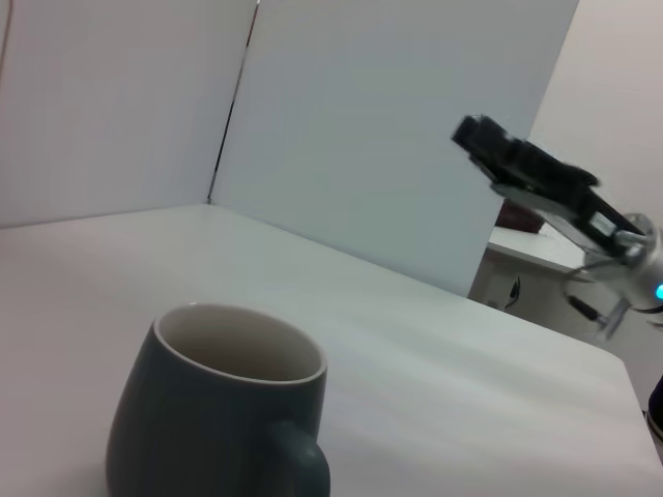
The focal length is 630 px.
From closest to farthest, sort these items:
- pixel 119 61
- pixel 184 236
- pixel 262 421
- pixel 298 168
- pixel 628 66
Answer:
pixel 262 421 < pixel 119 61 < pixel 184 236 < pixel 298 168 < pixel 628 66

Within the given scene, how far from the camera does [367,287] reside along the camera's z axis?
74.3 centimetres

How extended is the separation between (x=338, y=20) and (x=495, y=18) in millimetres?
196

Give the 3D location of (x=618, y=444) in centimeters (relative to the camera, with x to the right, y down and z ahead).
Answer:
(23.7, 15.6, 51.3)

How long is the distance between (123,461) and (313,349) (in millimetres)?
96

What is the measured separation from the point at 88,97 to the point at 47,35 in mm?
82

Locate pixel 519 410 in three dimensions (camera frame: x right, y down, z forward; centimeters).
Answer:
(16.0, 13.1, 52.2)

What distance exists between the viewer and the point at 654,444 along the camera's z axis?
0.535m

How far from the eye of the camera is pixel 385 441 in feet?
1.345

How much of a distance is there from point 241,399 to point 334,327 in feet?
1.108

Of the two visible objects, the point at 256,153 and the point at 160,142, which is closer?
the point at 160,142

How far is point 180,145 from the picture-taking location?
2.602 ft

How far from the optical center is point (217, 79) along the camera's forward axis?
0.815 metres

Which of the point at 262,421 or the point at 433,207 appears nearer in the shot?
the point at 262,421

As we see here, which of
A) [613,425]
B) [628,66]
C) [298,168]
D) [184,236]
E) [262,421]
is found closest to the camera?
[262,421]

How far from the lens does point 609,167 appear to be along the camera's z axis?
2145 millimetres

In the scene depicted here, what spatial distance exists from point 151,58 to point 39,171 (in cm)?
17.6

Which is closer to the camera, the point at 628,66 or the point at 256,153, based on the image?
the point at 256,153

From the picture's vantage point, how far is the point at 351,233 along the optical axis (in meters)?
0.861

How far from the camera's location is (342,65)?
0.824 metres

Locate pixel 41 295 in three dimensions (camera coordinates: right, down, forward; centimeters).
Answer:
(-21.2, 3.3, 47.7)

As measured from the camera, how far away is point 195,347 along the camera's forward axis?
308 mm

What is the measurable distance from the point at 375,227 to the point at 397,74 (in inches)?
7.84
